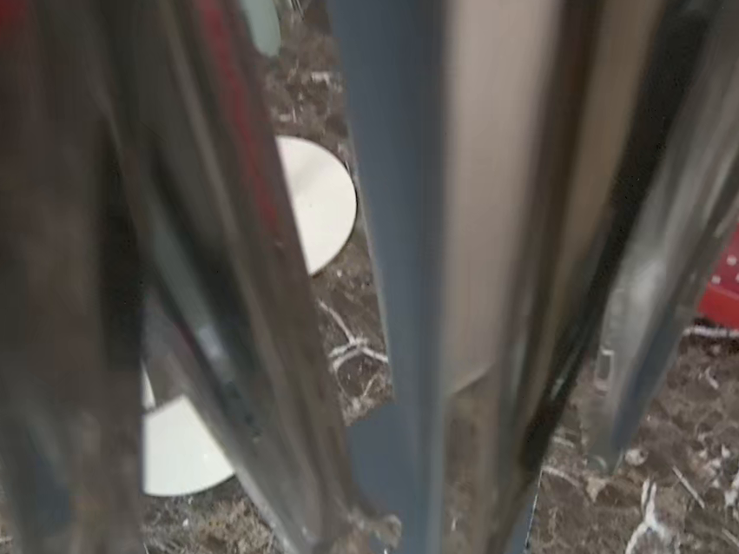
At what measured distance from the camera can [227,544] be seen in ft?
1.225

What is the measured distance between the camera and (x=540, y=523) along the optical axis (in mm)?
358

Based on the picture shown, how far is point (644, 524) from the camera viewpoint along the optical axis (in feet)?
1.149

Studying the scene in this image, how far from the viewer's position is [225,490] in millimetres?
392
